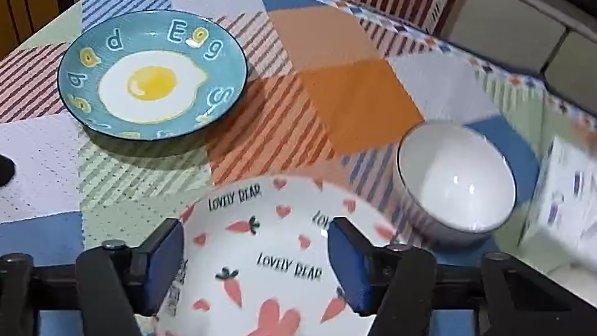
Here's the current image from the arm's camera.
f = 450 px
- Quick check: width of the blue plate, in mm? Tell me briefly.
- For the blue plate, the width is 193 mm.
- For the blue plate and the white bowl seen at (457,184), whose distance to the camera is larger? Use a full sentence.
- From the camera's viewpoint, the farther of the blue plate and the white bowl seen at (457,184) is the blue plate.
